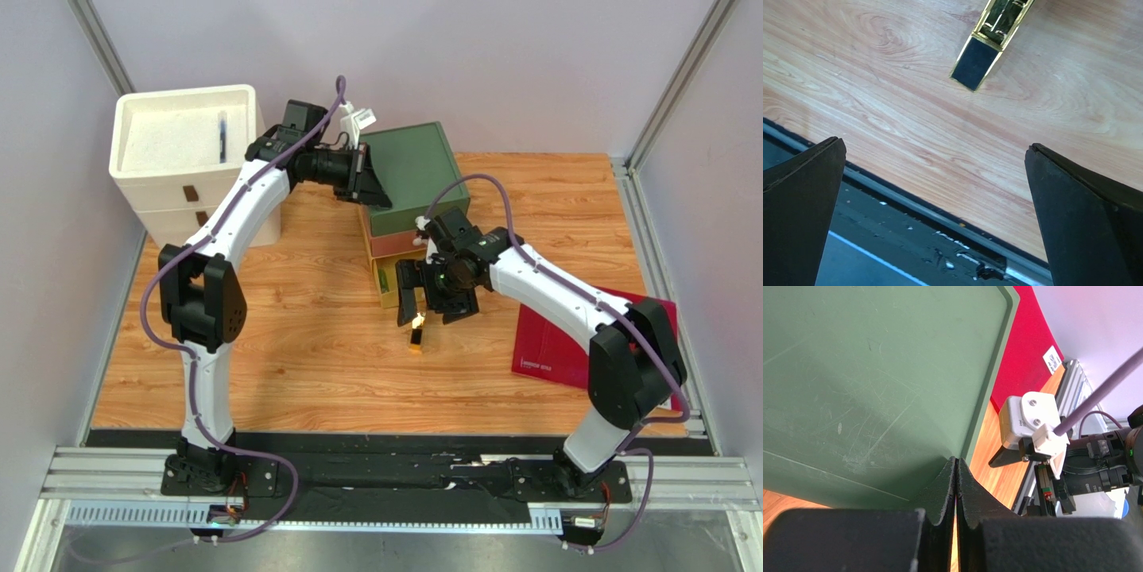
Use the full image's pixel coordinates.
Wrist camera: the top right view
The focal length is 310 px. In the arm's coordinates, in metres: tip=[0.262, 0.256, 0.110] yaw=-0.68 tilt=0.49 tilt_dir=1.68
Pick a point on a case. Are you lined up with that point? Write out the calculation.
Case: pixel (996, 31)
Spot straight below the gripper: (973, 82)
Gap right in the image ~ 0.012 m
Gap up in the image ~ 0.036 m
Image right, in the arm's axes = (cos(yaw), sin(yaw)) = (cos(-0.68), sin(-0.68)) = (0.778, -0.629)
Image up, in the arm's axes = (-sin(yaw), cos(yaw)) = (0.629, 0.778)
Move = gap right * image right + gap up * image up = 0.012 * (0.778, -0.629) + 0.036 * (0.629, 0.778) = (0.032, 0.020) m
Target = tip + move = (0.262, 0.256) + (0.032, 0.020) = (0.294, 0.276) m
Length of the move = sqrt(0.032**2 + 0.020**2) = 0.038 m
Lined up (within 0.02 m)? 0.038 >= 0.02, so no
